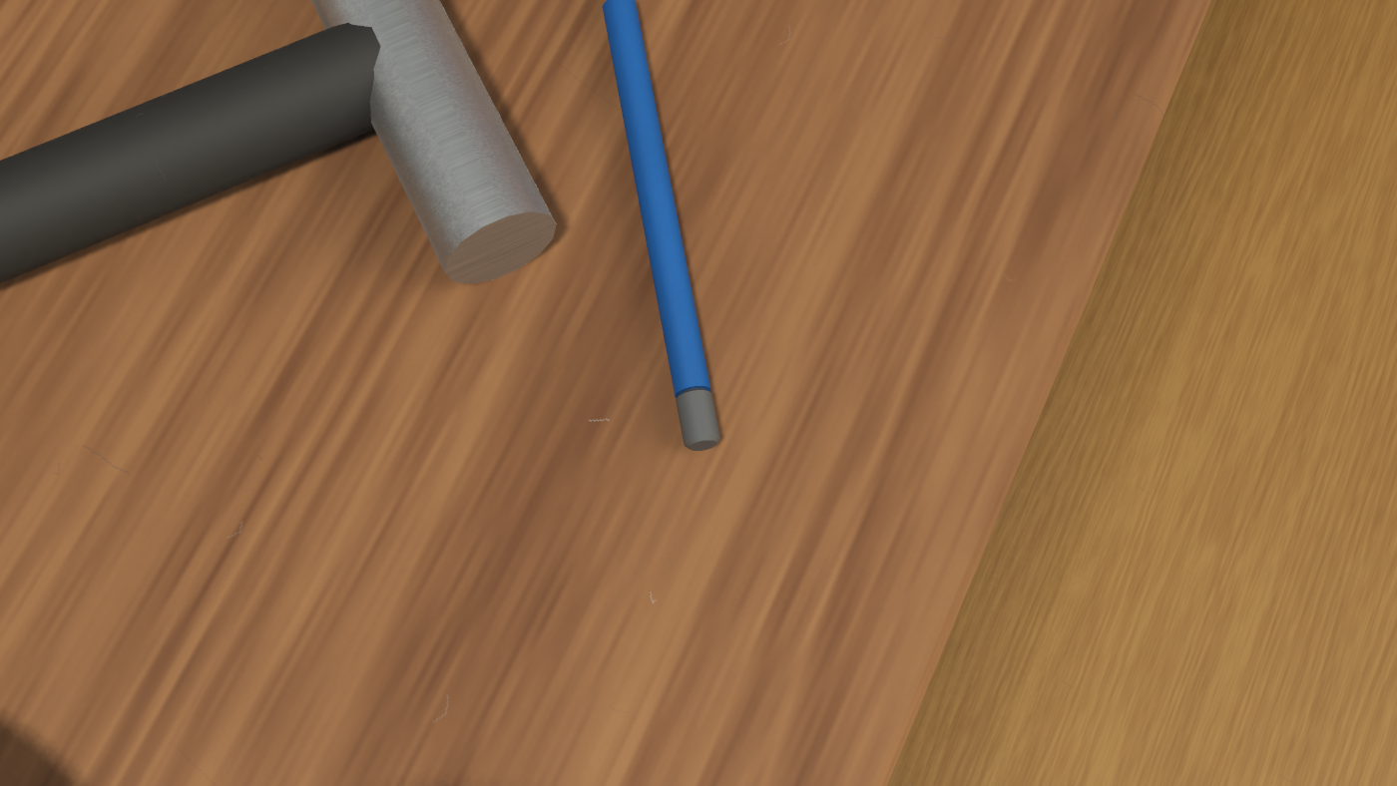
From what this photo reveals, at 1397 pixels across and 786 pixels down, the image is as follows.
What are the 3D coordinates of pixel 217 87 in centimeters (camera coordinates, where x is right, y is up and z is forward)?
(-10.7, 6.8, 42.4)

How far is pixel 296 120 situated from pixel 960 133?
153 mm

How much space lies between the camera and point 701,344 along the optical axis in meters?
0.423

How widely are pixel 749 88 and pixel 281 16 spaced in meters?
0.115

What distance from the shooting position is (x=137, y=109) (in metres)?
0.424

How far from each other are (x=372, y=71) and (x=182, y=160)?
4.6cm

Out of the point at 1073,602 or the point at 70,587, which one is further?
the point at 1073,602

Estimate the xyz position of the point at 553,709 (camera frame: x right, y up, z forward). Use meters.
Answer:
(-0.030, -0.066, 0.397)

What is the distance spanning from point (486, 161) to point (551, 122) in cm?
3.8

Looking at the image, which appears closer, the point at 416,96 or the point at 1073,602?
the point at 416,96

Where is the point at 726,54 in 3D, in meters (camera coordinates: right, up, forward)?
(0.007, 0.081, 0.458)

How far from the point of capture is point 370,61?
1.404 ft

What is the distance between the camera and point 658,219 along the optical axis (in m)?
0.432

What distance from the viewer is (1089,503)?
1.371 meters

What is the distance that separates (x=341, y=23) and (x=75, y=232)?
0.076 metres

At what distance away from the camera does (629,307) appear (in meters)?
0.432

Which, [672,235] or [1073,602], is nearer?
[672,235]

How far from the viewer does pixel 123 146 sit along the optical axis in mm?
418

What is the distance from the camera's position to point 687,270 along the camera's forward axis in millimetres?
429

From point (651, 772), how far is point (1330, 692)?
1038 millimetres

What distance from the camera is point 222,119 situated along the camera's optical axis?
42.2 cm
